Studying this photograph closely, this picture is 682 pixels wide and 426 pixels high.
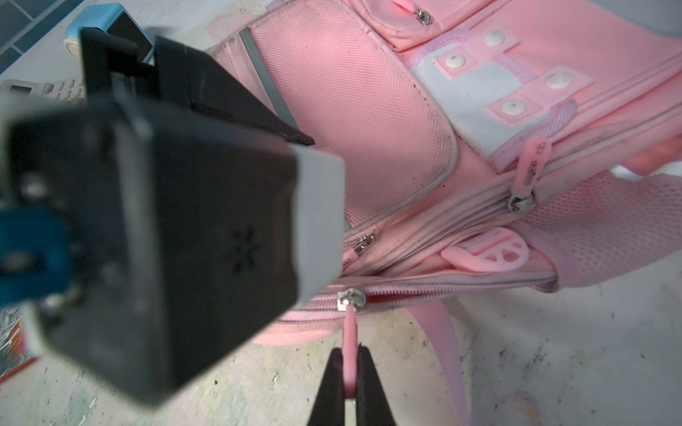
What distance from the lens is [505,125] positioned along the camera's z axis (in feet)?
0.51

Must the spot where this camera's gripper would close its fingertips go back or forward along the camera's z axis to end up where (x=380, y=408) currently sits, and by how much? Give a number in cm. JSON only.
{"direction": "back", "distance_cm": 3.0}

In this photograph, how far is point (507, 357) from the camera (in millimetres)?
154

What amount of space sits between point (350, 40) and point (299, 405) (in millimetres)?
271

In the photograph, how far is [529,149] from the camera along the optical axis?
0.13 metres

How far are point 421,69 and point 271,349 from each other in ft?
0.76

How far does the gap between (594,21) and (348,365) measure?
261mm

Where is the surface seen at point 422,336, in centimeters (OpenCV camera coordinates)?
(5.4, 7.4, 16.6)

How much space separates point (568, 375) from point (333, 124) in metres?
0.22

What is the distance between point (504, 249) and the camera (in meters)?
0.12

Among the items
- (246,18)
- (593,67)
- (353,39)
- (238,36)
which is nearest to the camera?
(593,67)

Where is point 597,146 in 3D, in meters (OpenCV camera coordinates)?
(0.142, -0.039, 0.134)

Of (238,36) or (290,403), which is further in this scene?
(238,36)

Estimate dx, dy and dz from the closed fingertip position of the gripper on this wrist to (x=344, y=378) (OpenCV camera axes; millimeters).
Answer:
(-1, -3, -18)

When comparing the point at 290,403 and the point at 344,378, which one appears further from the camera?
the point at 290,403

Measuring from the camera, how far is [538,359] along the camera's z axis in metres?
0.15

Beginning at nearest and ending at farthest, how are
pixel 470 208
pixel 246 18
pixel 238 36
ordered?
pixel 470 208
pixel 238 36
pixel 246 18

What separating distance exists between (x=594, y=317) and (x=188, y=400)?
0.942 feet

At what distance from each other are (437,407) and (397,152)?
0.16 m

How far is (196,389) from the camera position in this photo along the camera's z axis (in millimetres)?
180

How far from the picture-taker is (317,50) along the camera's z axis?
0.708ft

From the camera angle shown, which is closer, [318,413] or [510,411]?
[318,413]

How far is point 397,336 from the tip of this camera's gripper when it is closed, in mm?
86

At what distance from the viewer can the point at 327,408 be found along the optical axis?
2.58 inches

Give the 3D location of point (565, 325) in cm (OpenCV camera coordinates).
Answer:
(14.4, 6.3, 15.5)

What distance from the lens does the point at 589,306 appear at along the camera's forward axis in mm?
157

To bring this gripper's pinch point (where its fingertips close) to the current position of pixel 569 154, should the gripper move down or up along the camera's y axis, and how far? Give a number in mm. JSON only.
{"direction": "up", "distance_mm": 86}
